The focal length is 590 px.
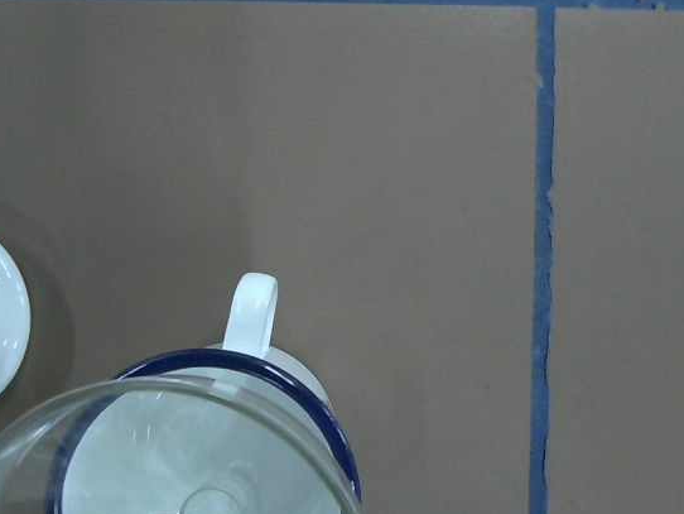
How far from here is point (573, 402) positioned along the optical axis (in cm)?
30.6

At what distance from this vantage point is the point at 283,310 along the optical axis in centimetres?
30.3

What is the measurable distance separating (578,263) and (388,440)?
135mm

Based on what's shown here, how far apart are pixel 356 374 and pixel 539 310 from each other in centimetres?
10.1

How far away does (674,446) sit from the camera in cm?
30.6

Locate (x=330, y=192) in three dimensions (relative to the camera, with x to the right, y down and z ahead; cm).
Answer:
(-0.6, -3.4, 30.6)

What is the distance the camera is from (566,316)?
1.008ft

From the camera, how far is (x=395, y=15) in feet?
1.018

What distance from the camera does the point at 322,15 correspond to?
1.014 ft

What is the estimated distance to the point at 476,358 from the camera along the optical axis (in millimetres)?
305

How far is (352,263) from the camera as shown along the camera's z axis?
30.5cm

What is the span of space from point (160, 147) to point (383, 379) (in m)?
0.167

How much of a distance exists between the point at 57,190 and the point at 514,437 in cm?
27.0

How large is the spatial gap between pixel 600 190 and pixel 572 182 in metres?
0.015

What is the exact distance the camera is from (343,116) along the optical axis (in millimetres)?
308

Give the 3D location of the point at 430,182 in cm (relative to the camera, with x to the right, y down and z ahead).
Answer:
(4.6, -3.9, 30.8)

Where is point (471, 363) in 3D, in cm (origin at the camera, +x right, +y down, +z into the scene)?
(6.7, 5.5, 30.5)

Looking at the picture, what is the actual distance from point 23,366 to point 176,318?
83 millimetres
